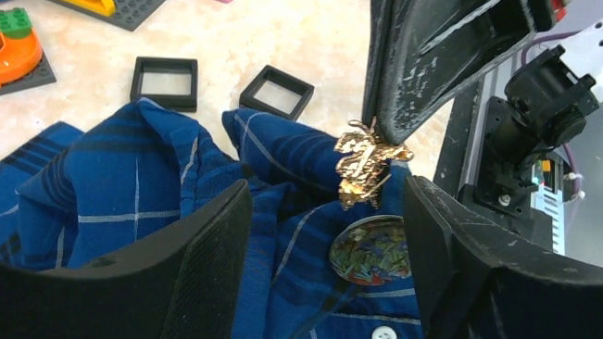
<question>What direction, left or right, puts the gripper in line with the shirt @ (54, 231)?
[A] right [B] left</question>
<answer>B</answer>
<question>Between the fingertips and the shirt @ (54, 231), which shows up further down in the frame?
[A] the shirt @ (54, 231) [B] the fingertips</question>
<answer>A</answer>
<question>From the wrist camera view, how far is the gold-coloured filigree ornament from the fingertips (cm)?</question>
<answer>1.3 cm.</answer>
